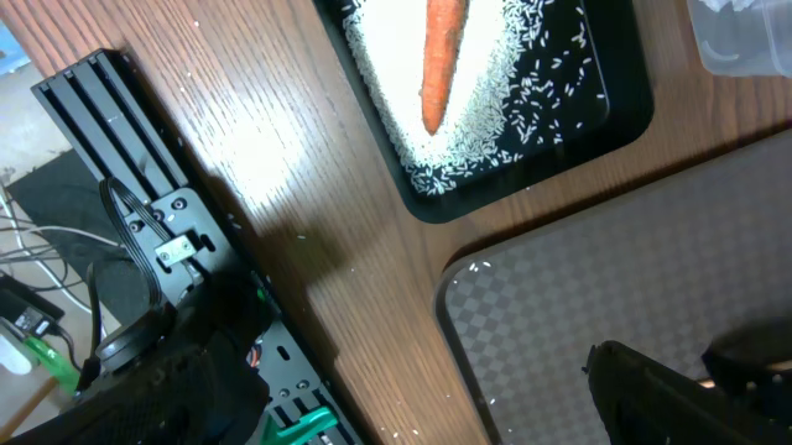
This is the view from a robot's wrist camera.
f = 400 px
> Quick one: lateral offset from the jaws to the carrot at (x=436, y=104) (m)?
right 0.027
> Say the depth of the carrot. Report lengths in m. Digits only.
0.289
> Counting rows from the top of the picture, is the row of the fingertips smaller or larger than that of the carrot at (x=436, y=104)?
larger
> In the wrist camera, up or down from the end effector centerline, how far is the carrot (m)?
up 0.021
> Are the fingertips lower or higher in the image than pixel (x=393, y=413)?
higher
